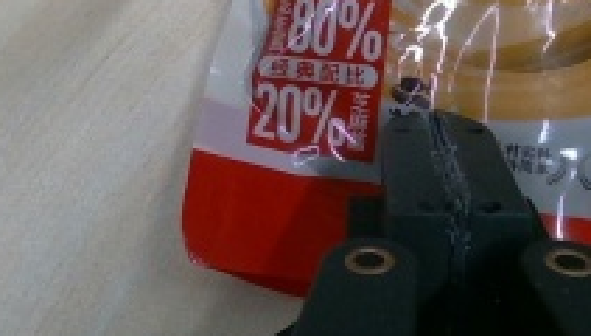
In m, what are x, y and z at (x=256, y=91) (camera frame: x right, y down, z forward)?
(-0.007, -0.014, 0.111)

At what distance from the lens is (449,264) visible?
0.07m

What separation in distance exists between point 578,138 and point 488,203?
0.04 meters

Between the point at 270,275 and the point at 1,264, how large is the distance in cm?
4.7

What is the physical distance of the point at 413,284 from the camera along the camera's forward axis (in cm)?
6.6

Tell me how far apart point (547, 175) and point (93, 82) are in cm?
8.5

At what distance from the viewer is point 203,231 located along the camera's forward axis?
0.11 m

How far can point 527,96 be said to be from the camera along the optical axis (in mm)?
102

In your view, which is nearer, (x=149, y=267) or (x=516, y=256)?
(x=516, y=256)

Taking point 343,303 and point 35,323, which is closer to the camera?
point 343,303

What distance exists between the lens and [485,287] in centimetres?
7.4

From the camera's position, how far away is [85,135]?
11.8 centimetres

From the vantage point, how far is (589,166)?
10.1cm

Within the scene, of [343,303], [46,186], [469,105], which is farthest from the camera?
[46,186]

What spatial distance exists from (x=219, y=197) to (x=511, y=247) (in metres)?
0.05

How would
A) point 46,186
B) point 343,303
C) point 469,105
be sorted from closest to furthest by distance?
point 343,303 < point 469,105 < point 46,186

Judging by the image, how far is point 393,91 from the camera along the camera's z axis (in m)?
0.10

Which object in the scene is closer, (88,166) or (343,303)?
(343,303)

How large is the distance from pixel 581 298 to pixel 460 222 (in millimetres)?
17

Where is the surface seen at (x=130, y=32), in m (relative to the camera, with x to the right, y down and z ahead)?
(-0.032, -0.027, 0.123)

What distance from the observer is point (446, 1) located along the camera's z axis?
0.10 metres

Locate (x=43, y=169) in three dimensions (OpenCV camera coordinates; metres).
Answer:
(-0.045, 0.000, 0.117)
